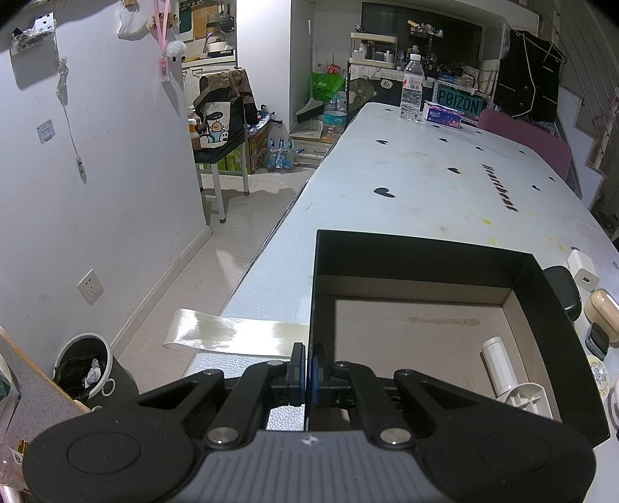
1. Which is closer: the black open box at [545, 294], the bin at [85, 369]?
That would be the black open box.
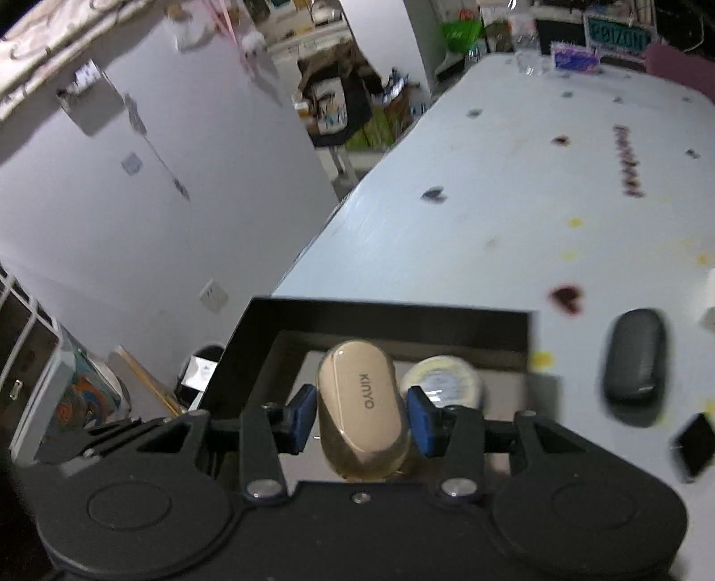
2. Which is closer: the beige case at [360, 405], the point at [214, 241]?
That would be the beige case at [360, 405].
